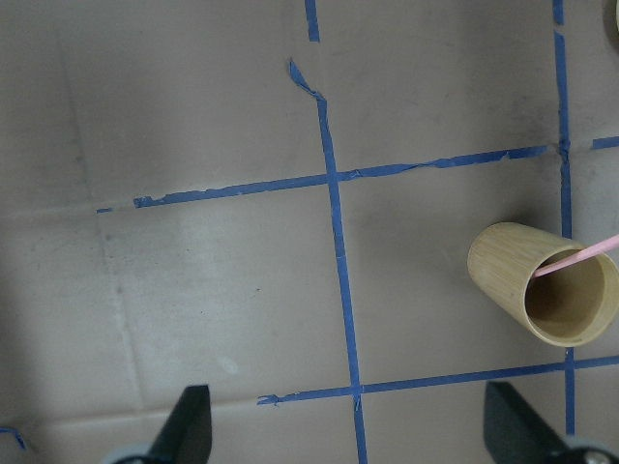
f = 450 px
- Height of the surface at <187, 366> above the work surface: 0.0 in.
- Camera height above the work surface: 18.3 in.
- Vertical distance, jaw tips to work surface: 12.5 in.
